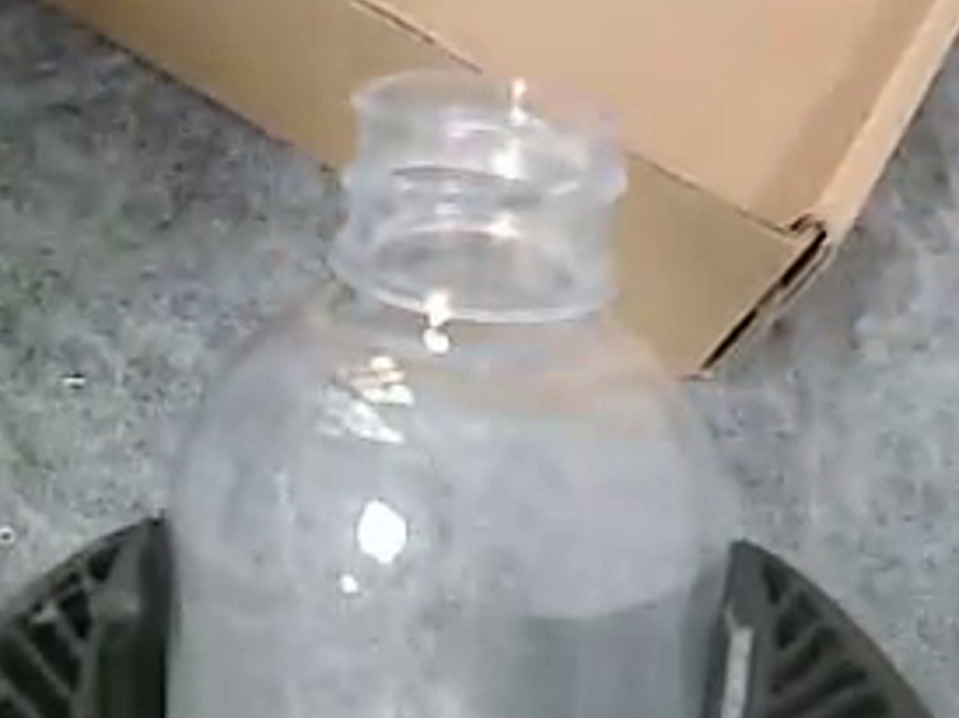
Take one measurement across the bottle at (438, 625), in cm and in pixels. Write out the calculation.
True size ≈ 4.4 cm
Endpoints: (179, 616), (707, 636)
Size in pixels = √((707 − 179)² + (636 − 616)²) = 528 px
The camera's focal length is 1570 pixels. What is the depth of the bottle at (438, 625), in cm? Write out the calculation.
Distance = focal length × true size / size in pixels = 1570 × 4.4 / 528 = 13.1 cm
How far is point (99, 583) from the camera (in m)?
0.127
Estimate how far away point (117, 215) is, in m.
0.234
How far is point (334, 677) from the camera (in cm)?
12.4
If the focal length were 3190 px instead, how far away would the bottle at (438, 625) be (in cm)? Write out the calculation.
Distance = focal length × true size / size in pixels = 3190 × 4.4 / 528 = 26.6 cm
